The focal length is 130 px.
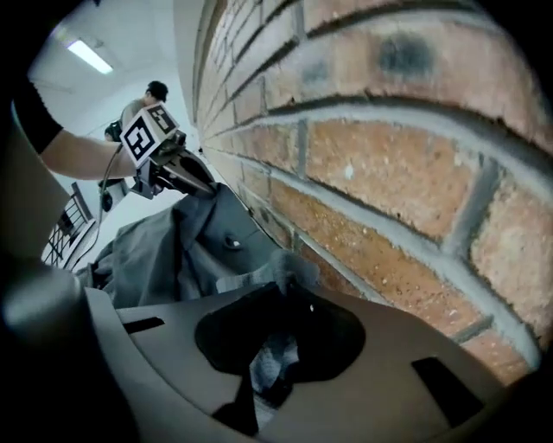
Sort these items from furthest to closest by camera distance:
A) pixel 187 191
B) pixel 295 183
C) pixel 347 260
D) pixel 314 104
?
pixel 187 191 → pixel 295 183 → pixel 347 260 → pixel 314 104

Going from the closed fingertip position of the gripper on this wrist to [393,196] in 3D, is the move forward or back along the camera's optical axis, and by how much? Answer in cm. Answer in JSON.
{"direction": "back", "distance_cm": 4.9}

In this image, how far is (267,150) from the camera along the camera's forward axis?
151 mm

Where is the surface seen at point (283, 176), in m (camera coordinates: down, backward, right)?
(-0.050, -0.142, 0.001)

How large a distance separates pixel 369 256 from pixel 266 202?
0.164m

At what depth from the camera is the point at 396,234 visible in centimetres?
6.2

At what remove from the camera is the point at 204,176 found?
0.235m

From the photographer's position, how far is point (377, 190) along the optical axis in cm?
6.5

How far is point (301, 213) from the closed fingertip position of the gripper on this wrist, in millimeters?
74

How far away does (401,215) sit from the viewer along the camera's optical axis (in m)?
0.057

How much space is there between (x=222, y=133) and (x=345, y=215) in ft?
1.347

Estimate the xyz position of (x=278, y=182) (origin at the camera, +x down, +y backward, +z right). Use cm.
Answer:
(-4.8, -15.5, -0.5)

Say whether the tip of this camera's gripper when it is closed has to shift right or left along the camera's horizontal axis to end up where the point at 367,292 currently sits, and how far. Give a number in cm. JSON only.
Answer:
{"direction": "right", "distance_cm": 7.9}

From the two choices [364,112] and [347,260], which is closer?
[364,112]

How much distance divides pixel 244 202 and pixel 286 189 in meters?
0.215

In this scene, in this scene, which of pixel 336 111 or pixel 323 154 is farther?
pixel 323 154

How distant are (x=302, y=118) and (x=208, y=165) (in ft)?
3.069

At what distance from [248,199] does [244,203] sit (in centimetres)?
5.1

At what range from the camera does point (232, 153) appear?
0.946ft

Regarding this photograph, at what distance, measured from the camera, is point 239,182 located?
0.312m

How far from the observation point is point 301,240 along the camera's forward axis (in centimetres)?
15.5

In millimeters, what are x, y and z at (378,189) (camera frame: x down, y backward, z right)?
(-19, -64, 55)

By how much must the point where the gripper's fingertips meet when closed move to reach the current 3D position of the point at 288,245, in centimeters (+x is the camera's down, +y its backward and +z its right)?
(-1.7, -8.6, 1.5)

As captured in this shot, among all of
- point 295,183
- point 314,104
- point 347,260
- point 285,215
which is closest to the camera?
point 314,104

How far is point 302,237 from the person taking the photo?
0.152 m

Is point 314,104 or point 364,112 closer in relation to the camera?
point 364,112

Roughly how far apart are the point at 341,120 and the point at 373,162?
0.033 m
